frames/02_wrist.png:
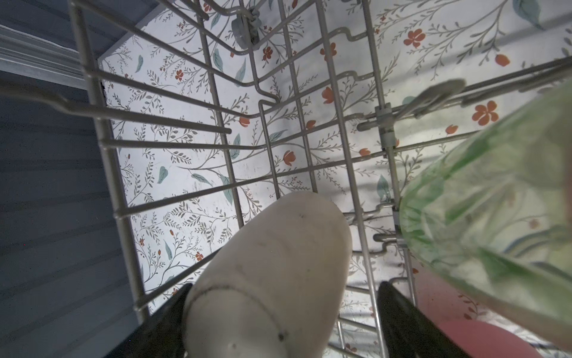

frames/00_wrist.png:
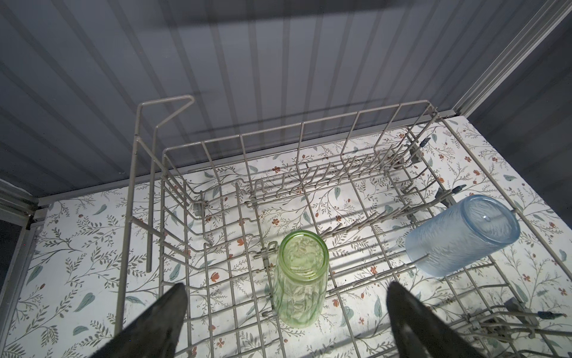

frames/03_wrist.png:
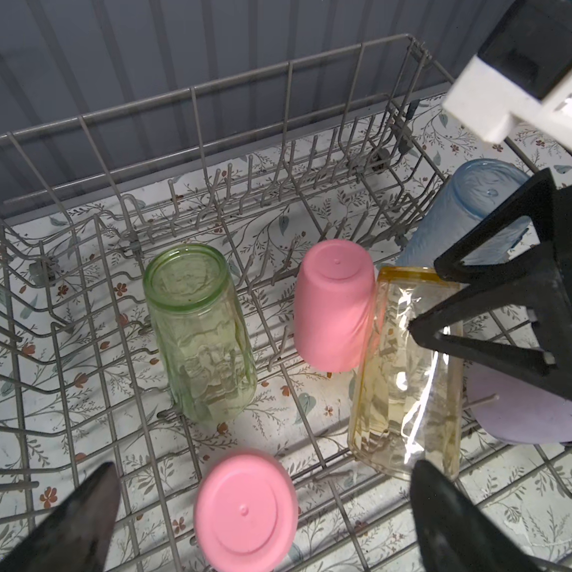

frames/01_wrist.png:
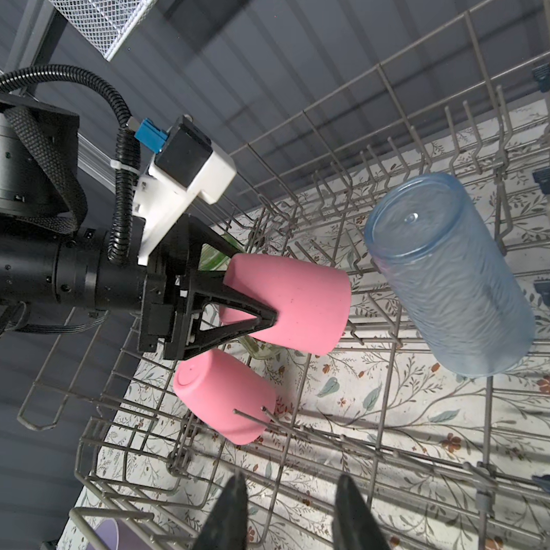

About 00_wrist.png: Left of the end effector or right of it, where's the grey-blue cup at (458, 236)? right
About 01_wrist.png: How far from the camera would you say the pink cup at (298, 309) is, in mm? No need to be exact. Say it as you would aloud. two hundred ninety-two millimetres
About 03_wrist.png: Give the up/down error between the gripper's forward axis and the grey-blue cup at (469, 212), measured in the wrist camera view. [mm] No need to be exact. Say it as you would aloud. up twenty-one millimetres
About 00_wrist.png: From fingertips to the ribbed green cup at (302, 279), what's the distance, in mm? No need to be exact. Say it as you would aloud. one hundred thirty-six millimetres
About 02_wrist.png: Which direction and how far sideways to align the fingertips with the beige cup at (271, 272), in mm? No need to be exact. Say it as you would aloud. left five millimetres
